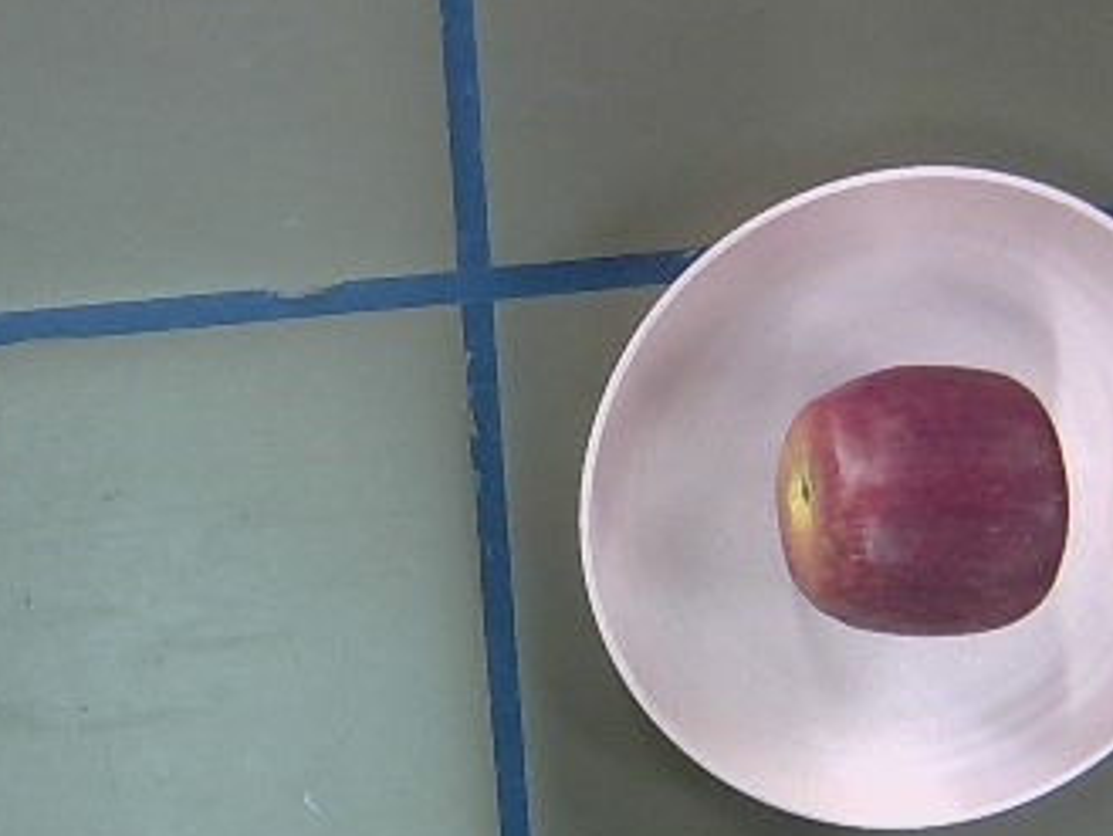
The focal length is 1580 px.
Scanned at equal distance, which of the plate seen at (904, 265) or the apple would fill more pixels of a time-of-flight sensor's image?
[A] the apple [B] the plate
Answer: B
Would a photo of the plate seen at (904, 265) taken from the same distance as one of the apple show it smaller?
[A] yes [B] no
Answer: B
